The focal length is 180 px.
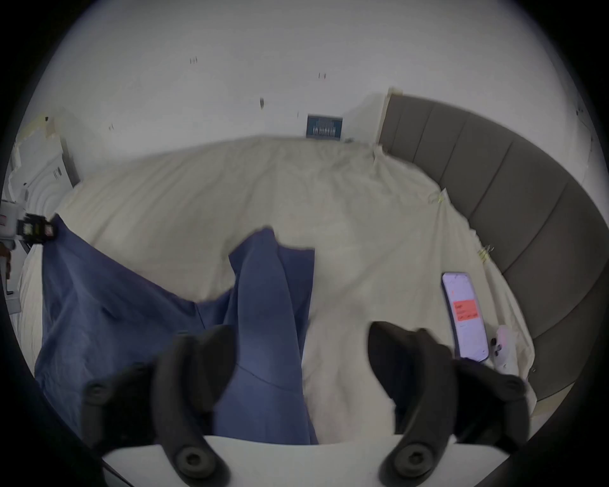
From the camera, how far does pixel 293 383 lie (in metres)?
0.145

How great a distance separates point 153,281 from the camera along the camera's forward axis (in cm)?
20.7

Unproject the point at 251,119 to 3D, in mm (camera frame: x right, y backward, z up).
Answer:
(-254, -705, 599)

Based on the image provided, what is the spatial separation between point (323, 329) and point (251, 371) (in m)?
0.092

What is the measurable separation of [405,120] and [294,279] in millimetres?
714

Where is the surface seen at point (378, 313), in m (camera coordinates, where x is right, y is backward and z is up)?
(0.094, -0.206, -0.088)

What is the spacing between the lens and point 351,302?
0.707 feet

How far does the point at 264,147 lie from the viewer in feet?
1.971

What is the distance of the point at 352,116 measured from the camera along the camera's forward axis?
737mm

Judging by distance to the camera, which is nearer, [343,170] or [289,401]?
[289,401]

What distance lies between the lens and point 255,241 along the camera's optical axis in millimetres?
256

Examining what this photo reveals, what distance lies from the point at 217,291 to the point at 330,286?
0.493 feet

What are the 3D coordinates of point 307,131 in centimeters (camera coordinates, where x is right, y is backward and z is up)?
(1.5, -78.5, 55.9)

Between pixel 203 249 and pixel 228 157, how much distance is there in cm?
40.8

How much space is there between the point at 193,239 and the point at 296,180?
0.264 meters

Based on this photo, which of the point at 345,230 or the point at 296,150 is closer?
the point at 345,230

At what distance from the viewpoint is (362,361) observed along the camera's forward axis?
0.553 feet

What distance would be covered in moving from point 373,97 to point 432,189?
63.6 cm

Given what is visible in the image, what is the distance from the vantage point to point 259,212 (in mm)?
324

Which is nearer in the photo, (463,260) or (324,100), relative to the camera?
(463,260)

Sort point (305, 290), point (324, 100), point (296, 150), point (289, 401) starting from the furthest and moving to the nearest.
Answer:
point (324, 100)
point (296, 150)
point (305, 290)
point (289, 401)

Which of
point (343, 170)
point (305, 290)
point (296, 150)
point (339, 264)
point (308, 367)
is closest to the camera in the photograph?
point (308, 367)

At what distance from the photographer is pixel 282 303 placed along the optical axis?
19.0cm
